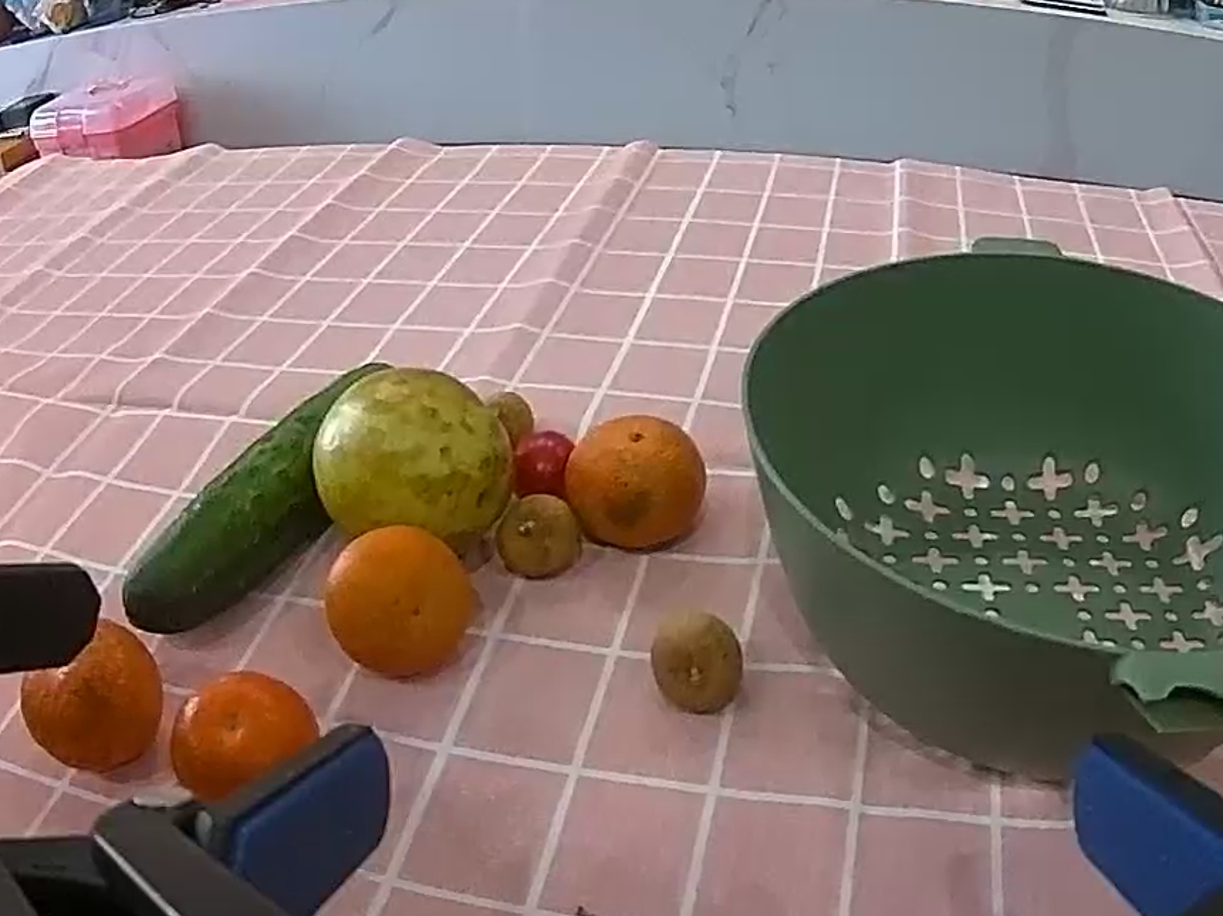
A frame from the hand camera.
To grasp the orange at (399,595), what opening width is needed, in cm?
About 4.4cm.
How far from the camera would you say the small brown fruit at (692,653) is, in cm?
Estimated at 29.0cm.
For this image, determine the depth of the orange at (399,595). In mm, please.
292mm.
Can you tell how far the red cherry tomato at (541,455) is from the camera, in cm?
Its depth is about 36.5cm.
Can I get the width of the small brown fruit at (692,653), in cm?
I'd estimate 2.6cm.
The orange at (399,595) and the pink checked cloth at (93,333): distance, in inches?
Roughly 13.1in in a straight line.
